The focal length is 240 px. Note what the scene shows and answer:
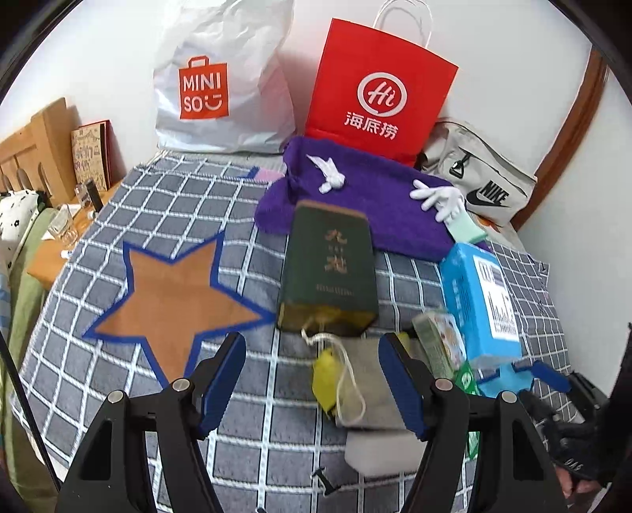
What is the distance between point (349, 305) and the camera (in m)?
0.18

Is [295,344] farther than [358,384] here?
Yes

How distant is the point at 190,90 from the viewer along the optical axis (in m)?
0.24

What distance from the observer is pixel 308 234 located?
214 mm

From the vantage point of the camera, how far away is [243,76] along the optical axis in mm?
234

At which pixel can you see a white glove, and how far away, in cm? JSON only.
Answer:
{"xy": [438, 199], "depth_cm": 37.7}

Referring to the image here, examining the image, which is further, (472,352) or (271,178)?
(271,178)

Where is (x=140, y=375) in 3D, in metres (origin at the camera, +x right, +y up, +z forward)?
(-0.151, -0.089, 0.160)

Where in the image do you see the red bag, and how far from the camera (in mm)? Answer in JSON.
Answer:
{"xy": [379, 86], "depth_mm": 303}

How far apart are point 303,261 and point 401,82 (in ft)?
1.18

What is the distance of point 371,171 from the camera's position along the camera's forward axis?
0.41 metres

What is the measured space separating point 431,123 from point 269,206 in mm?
343

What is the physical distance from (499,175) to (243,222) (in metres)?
0.53

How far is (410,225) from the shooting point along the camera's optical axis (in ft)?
1.17

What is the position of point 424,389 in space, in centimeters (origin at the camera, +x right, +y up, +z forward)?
(3.9, -4.0, 7.1)

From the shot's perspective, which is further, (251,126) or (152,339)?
(251,126)

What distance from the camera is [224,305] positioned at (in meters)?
0.22

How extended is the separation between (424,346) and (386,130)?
1.204 feet

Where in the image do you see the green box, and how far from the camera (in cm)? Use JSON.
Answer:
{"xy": [329, 264], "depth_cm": 19.8}

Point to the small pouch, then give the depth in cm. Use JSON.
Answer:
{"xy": [355, 379], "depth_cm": 16.3}

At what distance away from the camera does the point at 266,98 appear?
28.1 centimetres
